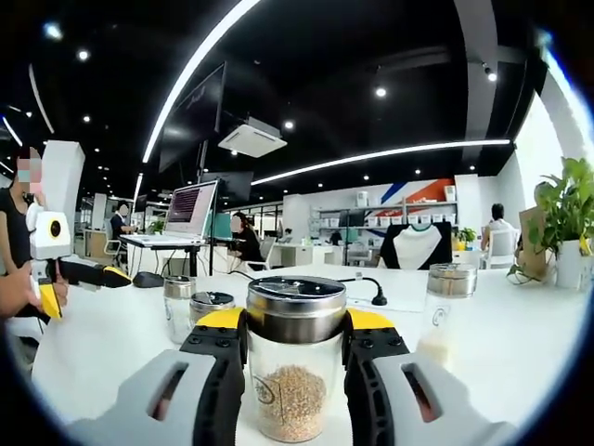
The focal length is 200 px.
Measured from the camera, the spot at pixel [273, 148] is 3355 mm away.
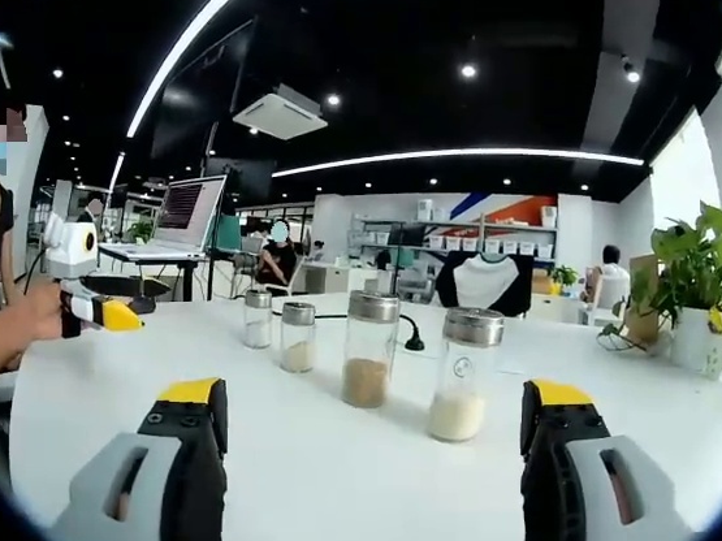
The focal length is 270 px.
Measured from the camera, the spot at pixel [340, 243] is 5787 mm away.
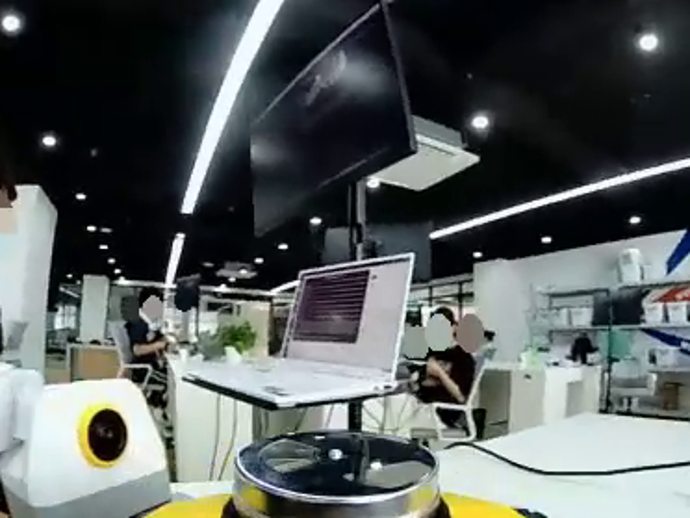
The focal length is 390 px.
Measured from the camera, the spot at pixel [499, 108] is 3078 mm away.
